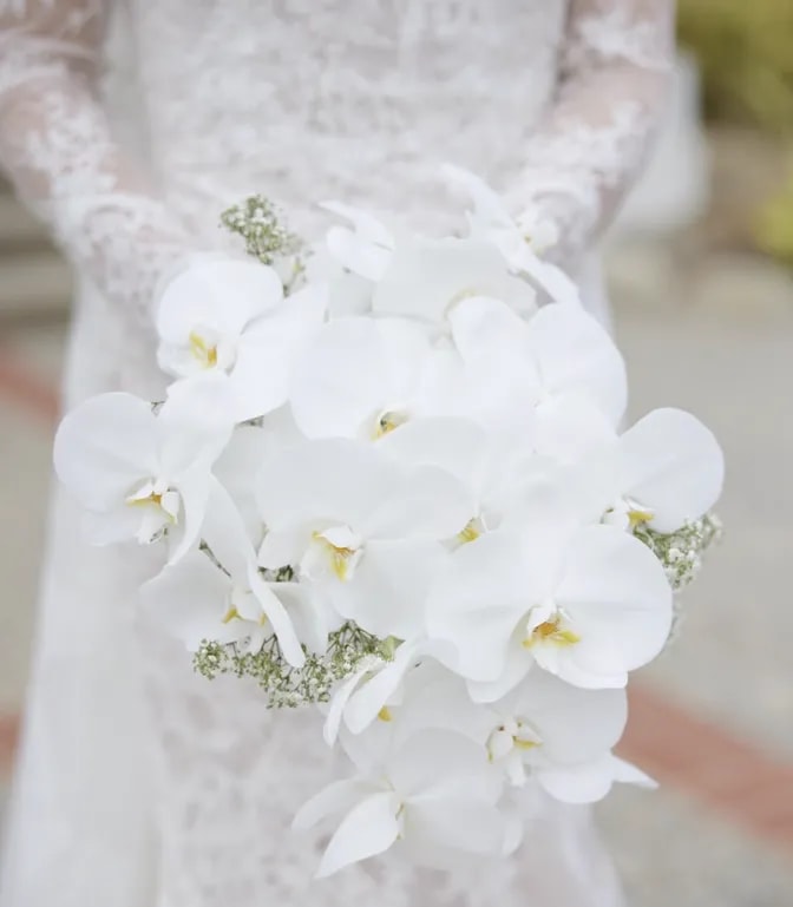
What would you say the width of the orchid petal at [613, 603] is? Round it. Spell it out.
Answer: Four centimetres.
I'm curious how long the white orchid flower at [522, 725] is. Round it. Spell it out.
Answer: Nine centimetres.
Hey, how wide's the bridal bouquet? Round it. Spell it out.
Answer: Twenty-seven centimetres.
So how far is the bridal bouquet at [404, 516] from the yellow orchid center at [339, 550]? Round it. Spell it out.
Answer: Three centimetres.
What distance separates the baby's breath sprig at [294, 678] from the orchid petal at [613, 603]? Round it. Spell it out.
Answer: Thirteen centimetres.
